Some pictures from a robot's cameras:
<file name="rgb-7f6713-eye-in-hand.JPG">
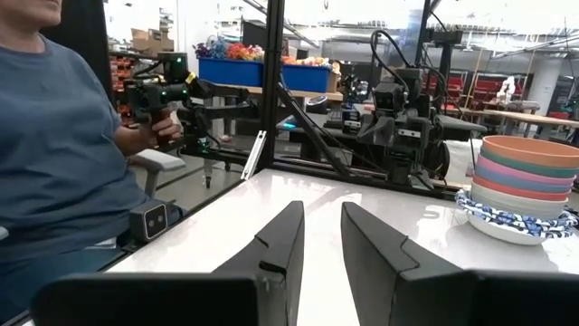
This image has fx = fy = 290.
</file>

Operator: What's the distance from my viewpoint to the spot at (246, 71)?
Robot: 1941 mm
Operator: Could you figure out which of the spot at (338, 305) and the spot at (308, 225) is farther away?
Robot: the spot at (308, 225)
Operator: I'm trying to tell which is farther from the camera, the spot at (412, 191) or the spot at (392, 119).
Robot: the spot at (412, 191)
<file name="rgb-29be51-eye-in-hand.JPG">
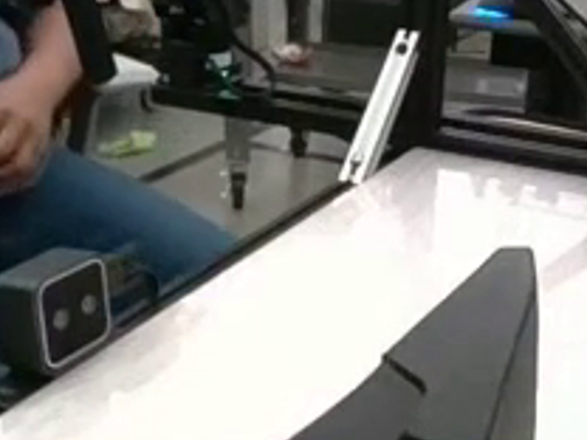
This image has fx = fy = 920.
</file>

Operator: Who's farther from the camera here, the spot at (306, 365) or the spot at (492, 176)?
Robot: the spot at (492, 176)
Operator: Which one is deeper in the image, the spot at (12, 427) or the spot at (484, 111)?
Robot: the spot at (484, 111)
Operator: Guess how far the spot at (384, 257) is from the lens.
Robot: 581 mm
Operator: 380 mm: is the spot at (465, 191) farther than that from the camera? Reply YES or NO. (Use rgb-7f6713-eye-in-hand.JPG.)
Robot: YES
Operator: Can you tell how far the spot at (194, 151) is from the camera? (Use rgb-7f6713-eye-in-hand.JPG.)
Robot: 851 mm
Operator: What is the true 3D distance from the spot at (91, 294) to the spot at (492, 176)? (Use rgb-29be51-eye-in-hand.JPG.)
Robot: 344 mm
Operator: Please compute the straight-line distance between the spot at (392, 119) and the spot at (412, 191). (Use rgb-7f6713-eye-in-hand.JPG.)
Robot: 213 mm
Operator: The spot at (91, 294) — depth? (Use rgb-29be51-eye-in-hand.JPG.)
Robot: 486 mm
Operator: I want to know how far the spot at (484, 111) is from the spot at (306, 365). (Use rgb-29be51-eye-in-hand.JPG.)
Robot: 426 mm
